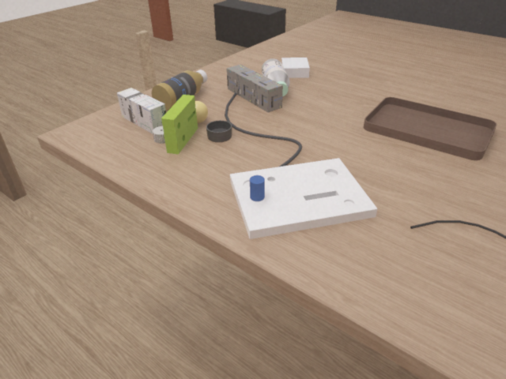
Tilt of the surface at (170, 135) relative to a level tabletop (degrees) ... 90°
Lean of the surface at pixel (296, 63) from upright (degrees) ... 90°
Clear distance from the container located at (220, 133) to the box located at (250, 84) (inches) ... 4 inches
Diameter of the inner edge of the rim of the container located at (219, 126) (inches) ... 2 inches
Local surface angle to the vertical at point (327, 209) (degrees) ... 90°
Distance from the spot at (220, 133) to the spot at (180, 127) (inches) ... 3 inches
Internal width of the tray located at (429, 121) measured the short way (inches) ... 5 inches
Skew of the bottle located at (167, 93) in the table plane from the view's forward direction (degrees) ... 33°
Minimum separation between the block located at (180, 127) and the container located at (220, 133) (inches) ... 1 inch
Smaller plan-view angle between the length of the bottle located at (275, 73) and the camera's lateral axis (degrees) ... 83°
